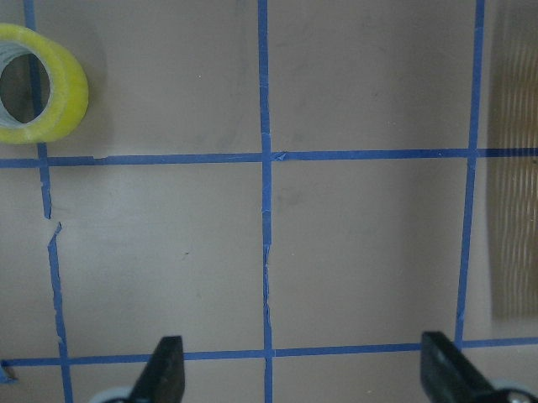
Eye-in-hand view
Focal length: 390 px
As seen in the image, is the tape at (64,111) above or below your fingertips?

above

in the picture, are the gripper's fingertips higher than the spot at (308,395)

yes

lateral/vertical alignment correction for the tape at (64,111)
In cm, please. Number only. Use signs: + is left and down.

[21, -12]

